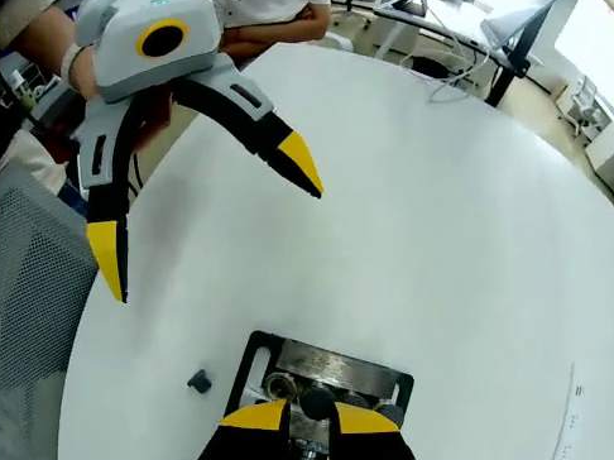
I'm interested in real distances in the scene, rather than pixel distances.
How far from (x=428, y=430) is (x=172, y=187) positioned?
0.339 m

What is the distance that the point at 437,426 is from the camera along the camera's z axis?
0.516 ft

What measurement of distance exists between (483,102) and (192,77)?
52.1 centimetres

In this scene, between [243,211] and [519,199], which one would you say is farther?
[519,199]

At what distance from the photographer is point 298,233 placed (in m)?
0.238

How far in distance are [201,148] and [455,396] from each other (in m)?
0.365

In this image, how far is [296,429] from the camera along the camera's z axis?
0.416ft

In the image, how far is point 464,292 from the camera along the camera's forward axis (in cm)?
21.6

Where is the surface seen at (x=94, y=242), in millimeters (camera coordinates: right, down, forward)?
(-120, 1, 117)

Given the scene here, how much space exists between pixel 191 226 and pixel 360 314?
173mm

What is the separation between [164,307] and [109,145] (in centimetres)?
14.5

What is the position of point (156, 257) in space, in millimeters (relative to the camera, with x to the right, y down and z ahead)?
(-142, 21, 223)

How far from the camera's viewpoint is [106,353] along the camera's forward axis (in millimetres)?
176

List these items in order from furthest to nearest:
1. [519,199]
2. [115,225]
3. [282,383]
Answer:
[519,199] > [282,383] > [115,225]

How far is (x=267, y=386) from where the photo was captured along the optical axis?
0.138 m

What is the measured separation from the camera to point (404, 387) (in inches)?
6.70

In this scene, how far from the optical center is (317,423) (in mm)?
128

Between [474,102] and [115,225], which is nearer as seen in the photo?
[115,225]

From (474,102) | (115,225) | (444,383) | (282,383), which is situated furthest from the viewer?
(474,102)

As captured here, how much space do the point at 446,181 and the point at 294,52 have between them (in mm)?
363

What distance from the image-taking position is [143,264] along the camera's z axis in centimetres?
21.8

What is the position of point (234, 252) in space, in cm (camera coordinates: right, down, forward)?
(-6.3, 1.8, 22.7)

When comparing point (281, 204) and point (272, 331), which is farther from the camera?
point (281, 204)
